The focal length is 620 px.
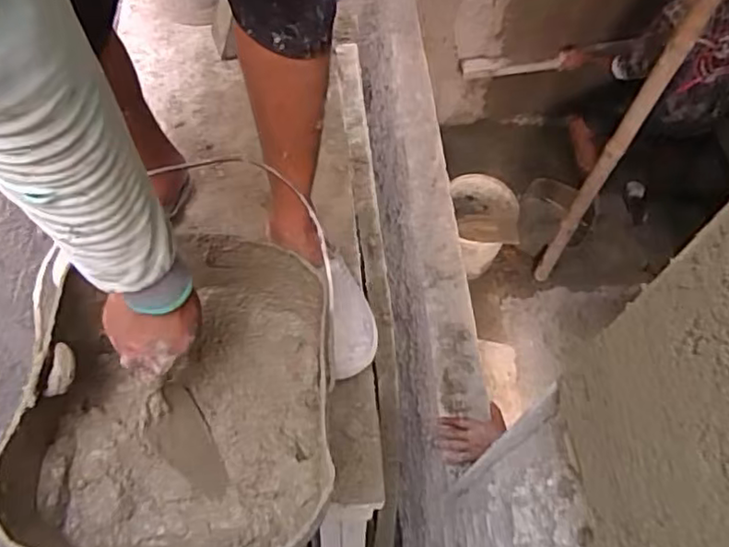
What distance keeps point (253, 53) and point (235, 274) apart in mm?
255

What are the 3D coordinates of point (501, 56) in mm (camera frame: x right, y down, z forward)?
(526, -835, 2371)

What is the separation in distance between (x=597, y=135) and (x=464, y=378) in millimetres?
1469

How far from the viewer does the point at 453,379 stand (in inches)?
58.66

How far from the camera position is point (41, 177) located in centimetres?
35.8

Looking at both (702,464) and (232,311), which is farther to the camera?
(232,311)

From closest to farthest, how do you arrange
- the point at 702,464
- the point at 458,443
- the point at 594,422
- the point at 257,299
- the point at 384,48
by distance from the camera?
the point at 702,464, the point at 594,422, the point at 257,299, the point at 458,443, the point at 384,48

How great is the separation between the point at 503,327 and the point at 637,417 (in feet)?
6.382

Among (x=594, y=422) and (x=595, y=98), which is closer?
(x=594, y=422)

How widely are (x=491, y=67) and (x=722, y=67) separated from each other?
77.1 cm

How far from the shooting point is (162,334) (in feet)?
1.824

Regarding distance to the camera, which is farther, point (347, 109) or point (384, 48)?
point (384, 48)

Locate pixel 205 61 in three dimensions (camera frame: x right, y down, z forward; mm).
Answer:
(-280, -374, 1056)

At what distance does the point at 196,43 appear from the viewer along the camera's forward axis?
107.9 centimetres

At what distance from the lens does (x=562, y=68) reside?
93.59 inches

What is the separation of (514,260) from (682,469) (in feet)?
7.024

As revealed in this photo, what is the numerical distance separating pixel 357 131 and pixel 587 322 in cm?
171.1

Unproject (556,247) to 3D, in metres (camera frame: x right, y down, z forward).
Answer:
(0.733, -0.103, 2.423)

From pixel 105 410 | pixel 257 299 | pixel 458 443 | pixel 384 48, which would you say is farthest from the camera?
pixel 384 48

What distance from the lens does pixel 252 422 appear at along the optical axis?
72.3 cm

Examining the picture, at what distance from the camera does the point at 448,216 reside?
166.7 cm

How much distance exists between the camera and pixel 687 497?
472mm

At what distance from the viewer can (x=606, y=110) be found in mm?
2437
